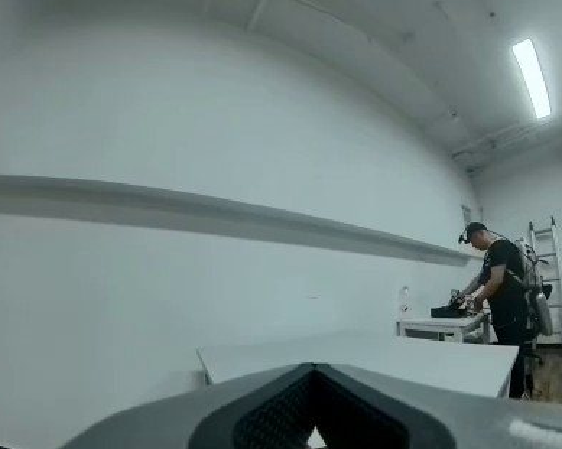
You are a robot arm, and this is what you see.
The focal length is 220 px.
Q: Guess how far pixel (473, 262) is from the lens. No need to be exact.
A: about 8 ft
Q: What's the distance to the person at (504, 290) from the camera position? No need to be exact.
A: about 3 ft
Q: So how far away from us is pixel (182, 339) in this picture? No need to be exact.
A: about 3 ft
Q: Pixel (265, 139) closer than 9.1 ft to the lens? (Y/N)
A: Y
Q: What's the z-distance of pixel (181, 241) from the camera? No need to be exact.
A: about 4 ft
Q: Distance of pixel (431, 280) from the lens? No need to be exact.
A: about 6 ft
Q: At what distance from the camera does pixel (403, 279) appear? No need to be exact.
A: about 6 ft
